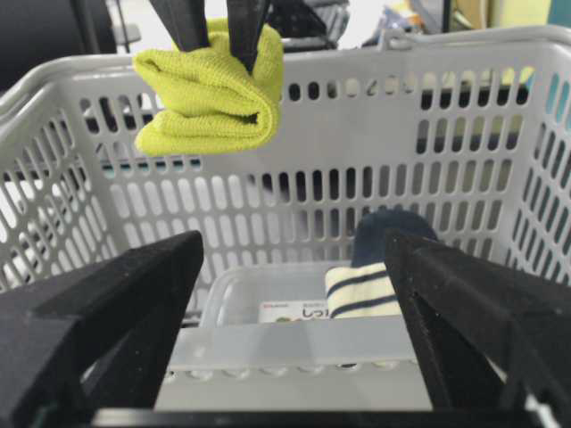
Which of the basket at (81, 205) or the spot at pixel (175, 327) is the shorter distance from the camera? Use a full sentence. In the comparison between the basket at (81, 205) and the spot at pixel (175, 327), the closer to the camera is the spot at pixel (175, 327).
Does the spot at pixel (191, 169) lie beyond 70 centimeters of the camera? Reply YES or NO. NO
